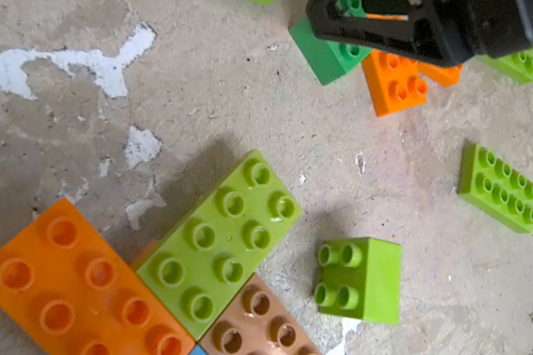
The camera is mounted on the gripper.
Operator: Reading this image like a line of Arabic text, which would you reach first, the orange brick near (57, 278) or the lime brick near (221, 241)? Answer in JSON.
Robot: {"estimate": "the lime brick"}
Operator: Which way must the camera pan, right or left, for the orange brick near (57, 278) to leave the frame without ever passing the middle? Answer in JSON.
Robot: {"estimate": "right"}
